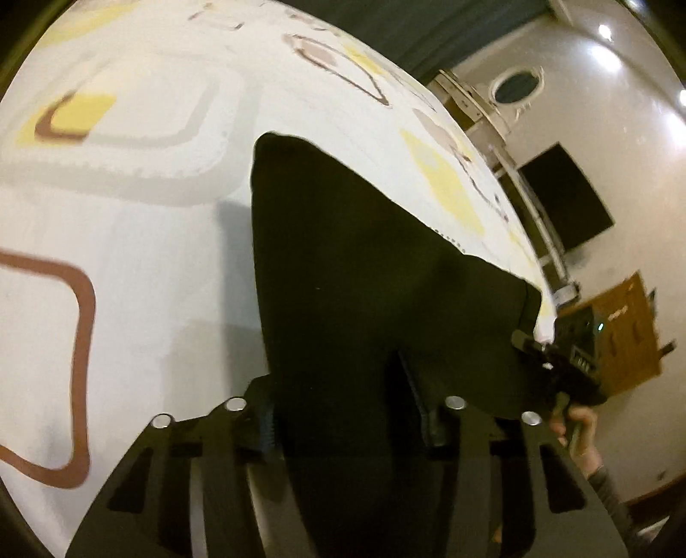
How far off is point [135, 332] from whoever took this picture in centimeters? 8.3 centimetres
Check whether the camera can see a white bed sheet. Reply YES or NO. YES
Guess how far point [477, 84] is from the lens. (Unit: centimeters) 203.4 centimetres
